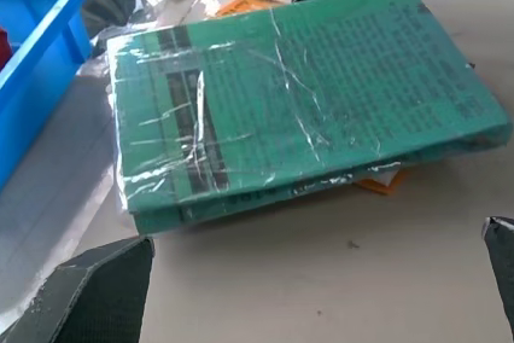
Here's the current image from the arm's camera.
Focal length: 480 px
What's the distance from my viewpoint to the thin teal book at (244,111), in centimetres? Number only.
30.3

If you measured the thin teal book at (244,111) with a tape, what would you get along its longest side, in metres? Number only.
0.232

